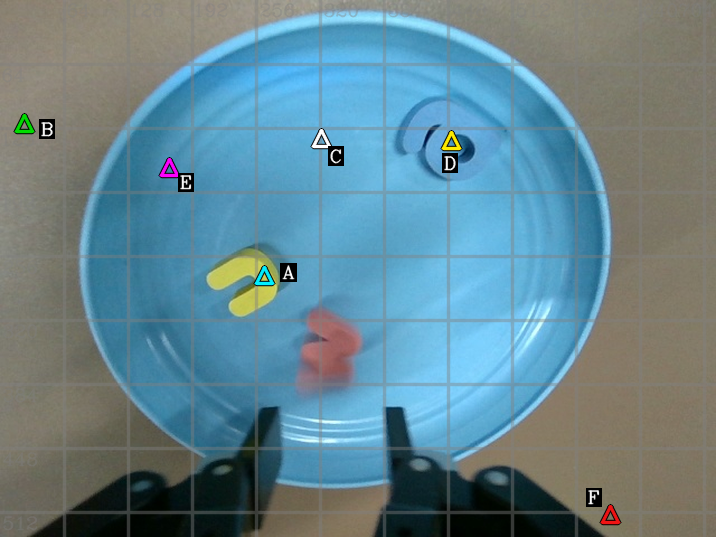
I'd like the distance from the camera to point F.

28.1 centimeters.

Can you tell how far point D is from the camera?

15.9 centimeters.

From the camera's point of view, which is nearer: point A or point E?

Point E.

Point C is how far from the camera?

15.8 centimeters.

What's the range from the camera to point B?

14.7 centimeters.

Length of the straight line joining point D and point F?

27.4 centimeters.

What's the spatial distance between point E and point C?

5.4 centimeters.

